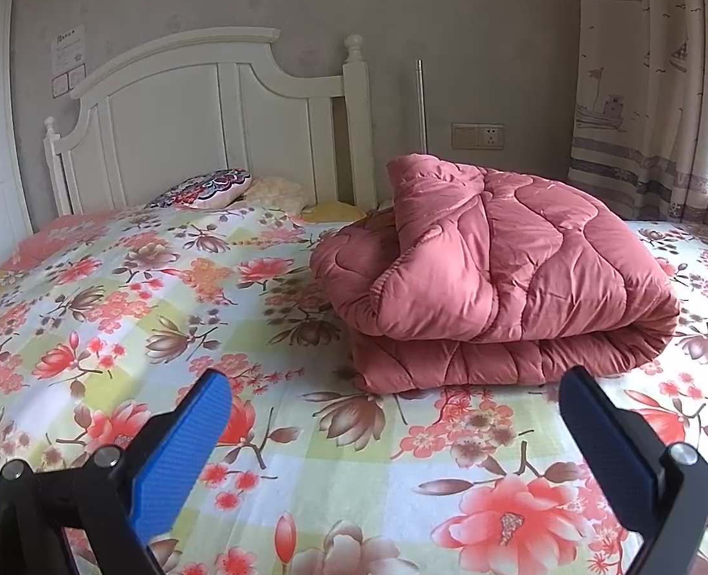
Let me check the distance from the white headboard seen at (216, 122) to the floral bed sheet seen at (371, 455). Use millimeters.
1352
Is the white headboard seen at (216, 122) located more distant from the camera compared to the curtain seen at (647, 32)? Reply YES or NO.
YES
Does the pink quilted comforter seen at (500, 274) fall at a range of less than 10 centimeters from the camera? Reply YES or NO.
NO
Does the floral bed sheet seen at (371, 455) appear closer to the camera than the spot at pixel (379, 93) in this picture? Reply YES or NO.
YES
